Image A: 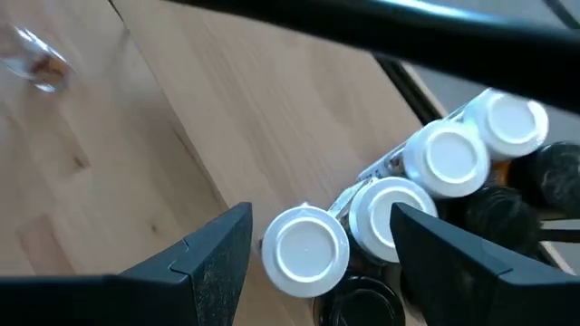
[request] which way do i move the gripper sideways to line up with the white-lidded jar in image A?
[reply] Right.
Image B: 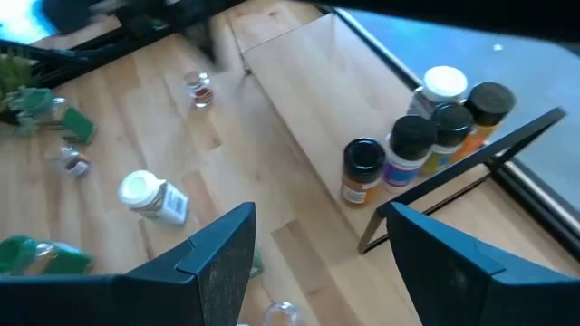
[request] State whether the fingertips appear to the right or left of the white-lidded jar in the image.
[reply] Right.
